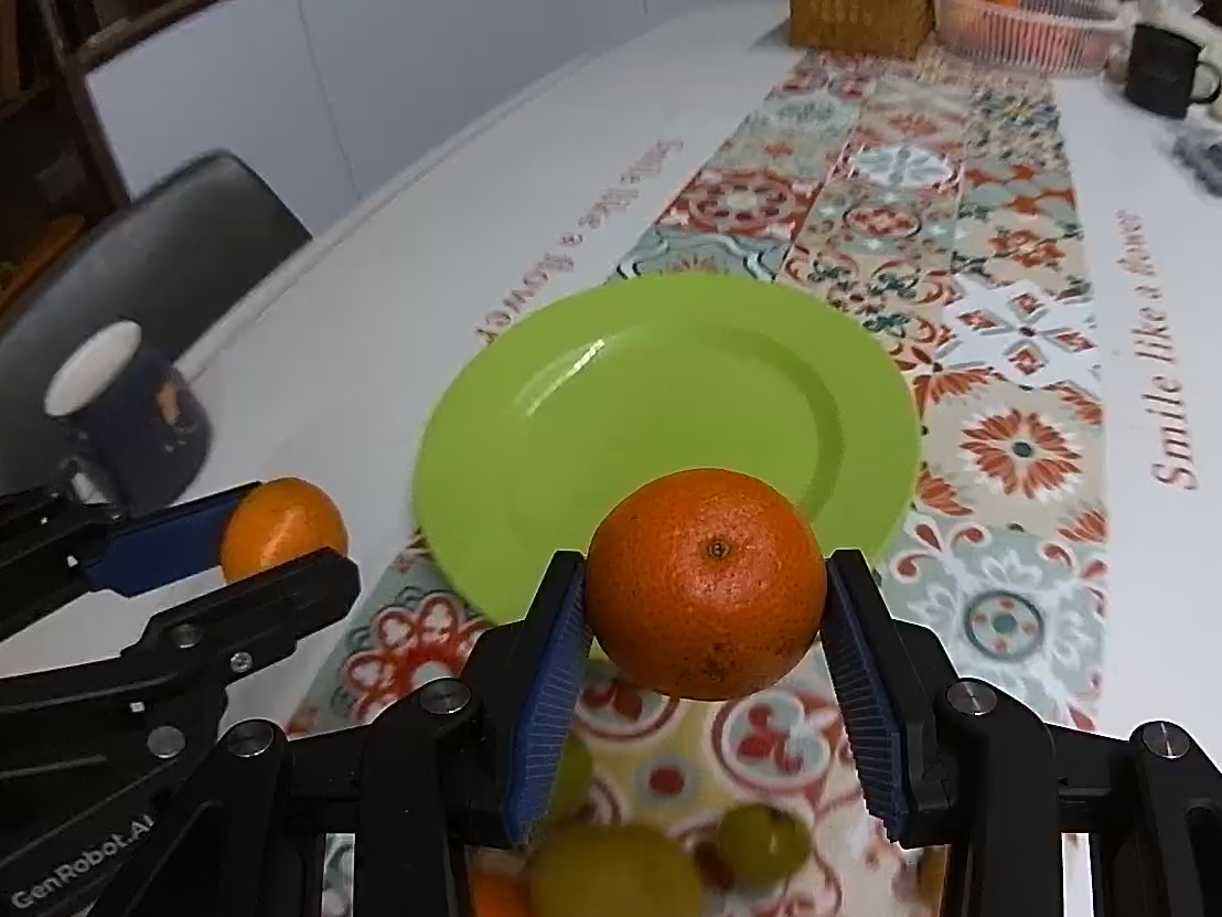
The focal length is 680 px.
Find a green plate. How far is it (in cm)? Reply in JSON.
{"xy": [639, 380], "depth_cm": 33.4}
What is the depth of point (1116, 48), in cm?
66.3
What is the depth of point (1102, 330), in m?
0.343
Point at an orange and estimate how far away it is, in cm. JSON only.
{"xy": [706, 569], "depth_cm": 10.1}
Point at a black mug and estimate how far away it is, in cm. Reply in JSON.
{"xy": [1166, 61], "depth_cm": 55.5}
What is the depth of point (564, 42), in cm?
149.3
